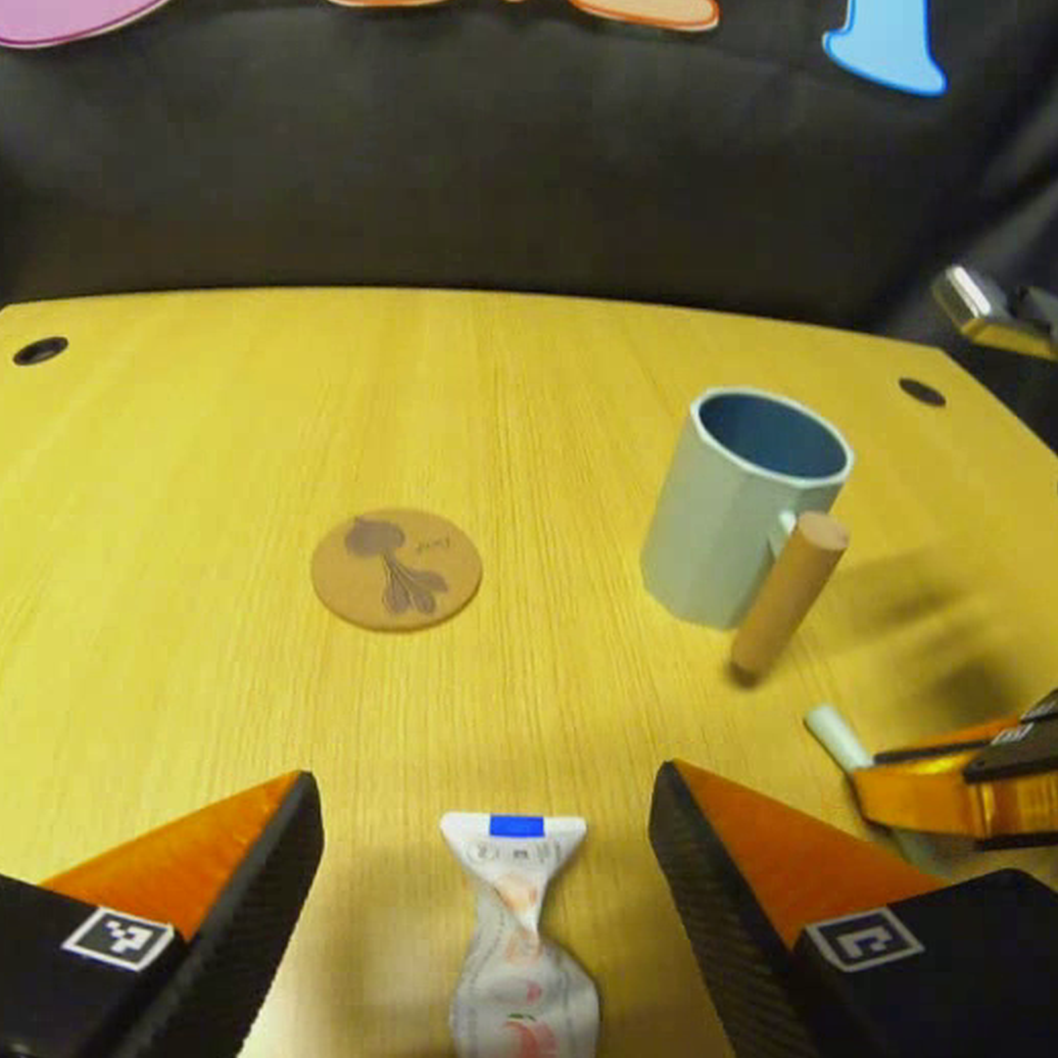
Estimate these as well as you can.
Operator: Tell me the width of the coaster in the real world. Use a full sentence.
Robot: For the coaster, the width is 78 millimetres.
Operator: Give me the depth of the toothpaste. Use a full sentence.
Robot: The camera sees the toothpaste at a depth of 133 millimetres.
